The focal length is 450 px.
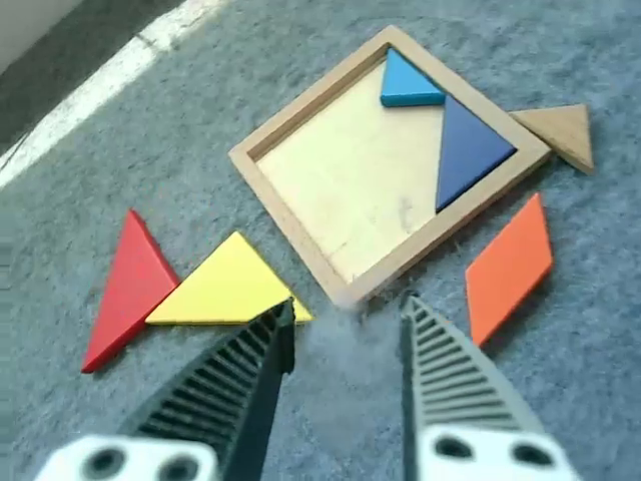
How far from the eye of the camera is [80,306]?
28.0cm

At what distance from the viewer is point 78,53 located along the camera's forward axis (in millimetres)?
370

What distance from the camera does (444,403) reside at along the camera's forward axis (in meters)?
0.09

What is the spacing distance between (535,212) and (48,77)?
0.38 m

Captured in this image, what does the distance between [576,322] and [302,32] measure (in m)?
0.23

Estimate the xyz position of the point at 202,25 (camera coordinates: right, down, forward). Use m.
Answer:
(-0.084, -0.155, 0.328)

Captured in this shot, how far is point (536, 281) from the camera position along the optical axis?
185 millimetres

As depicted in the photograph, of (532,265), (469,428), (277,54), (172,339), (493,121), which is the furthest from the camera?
(277,54)

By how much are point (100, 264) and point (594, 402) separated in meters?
0.27

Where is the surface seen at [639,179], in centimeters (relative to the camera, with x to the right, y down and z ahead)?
(13.6, -2.6, 19.2)

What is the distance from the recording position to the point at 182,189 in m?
0.29

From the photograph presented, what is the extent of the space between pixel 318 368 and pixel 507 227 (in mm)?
106

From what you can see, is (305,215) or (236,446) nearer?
(236,446)

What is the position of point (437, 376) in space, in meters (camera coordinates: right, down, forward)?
(0.024, 0.028, 0.093)

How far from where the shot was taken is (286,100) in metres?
0.28

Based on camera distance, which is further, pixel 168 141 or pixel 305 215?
pixel 168 141

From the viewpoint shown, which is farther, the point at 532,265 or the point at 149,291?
the point at 149,291

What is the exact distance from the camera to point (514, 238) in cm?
19.3

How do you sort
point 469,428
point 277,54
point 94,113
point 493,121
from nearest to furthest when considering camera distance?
1. point 469,428
2. point 493,121
3. point 277,54
4. point 94,113

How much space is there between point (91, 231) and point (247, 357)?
0.24 meters

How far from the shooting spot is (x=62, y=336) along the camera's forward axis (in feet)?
0.91

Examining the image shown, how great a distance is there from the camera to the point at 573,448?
6.63 inches

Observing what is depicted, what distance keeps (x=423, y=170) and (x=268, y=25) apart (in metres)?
0.16
